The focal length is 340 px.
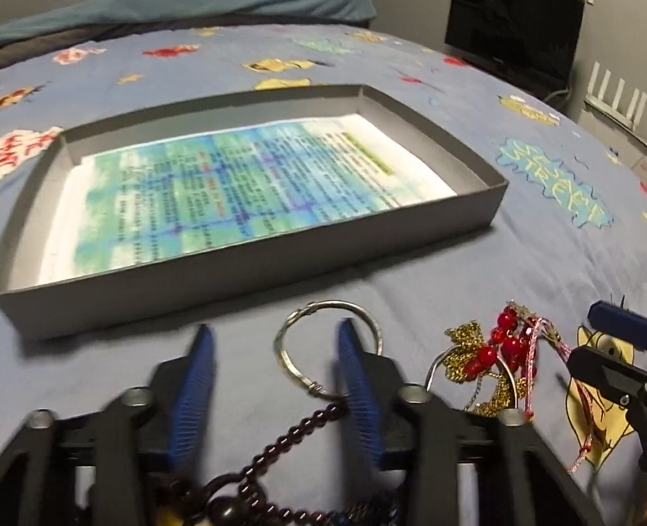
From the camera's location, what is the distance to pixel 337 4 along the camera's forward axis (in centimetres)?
96.8

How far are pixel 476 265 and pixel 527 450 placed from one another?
14.2 cm

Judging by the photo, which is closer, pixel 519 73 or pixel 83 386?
pixel 83 386

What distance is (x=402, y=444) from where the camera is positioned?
0.069 m

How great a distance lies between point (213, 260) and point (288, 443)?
0.252 feet

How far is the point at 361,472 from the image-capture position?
109 mm

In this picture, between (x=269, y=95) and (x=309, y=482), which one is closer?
(x=309, y=482)

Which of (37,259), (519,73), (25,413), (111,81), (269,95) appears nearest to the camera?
(25,413)

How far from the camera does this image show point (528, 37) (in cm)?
102.5

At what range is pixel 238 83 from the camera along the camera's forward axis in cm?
38.9

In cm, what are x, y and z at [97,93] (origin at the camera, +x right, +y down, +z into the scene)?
(-31.6, -24.4, 36.3)

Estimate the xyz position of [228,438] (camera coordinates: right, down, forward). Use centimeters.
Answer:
(-3.3, 6.6, 11.1)

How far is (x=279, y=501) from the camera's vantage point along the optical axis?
99mm

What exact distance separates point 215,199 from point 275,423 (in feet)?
0.483

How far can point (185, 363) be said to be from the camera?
9.4cm

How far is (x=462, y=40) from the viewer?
1.337 meters

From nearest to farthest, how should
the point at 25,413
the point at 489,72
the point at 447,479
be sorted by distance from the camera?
the point at 447,479 < the point at 25,413 < the point at 489,72

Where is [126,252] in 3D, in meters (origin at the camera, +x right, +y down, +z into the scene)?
(-0.110, -0.005, 0.169)

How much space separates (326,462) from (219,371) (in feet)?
0.185

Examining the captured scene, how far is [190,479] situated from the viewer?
97mm

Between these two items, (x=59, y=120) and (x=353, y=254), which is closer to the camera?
(x=353, y=254)

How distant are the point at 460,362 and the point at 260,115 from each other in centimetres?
25.9

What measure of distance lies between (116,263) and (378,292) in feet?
0.462
